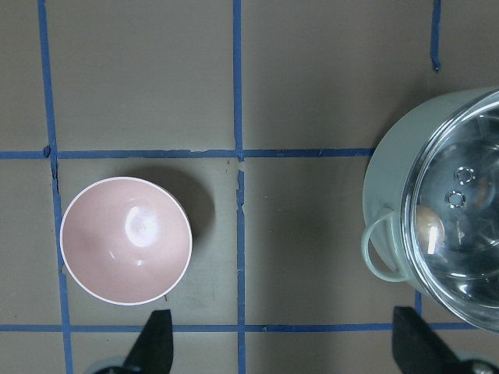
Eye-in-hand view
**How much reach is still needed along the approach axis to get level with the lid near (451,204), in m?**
0.278 m

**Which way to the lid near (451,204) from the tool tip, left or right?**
right

